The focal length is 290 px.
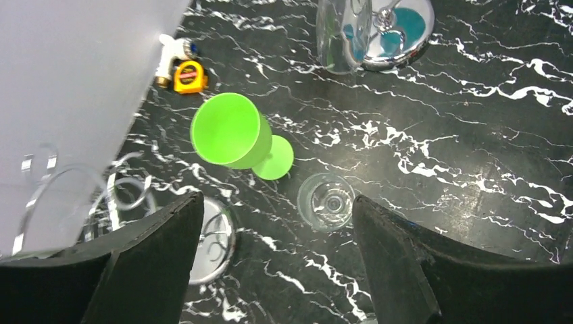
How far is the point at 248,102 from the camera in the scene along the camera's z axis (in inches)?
12.75

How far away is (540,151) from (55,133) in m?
0.71

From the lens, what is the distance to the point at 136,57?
1.769 ft

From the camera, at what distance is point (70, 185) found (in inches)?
20.46

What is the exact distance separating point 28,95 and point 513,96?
682 mm

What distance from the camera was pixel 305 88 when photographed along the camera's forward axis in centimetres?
48.6

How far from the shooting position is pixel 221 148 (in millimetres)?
342

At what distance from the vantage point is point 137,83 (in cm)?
56.2

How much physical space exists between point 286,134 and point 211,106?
0.17 metres

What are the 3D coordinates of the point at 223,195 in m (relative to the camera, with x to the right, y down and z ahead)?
(-0.097, 0.052, 0.493)

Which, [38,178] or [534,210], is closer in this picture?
[534,210]

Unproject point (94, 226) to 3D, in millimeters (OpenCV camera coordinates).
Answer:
(-360, 119, 559)

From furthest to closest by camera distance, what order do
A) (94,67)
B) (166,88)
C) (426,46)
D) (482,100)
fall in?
(166,88) > (94,67) > (426,46) > (482,100)

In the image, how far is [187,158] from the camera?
1.725 ft

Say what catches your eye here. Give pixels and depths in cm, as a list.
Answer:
- yellow tape measure (188, 76): 53.3 cm

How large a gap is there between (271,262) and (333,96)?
0.28m

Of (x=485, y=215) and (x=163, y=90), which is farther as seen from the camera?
(x=163, y=90)

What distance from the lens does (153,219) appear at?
4.21 inches
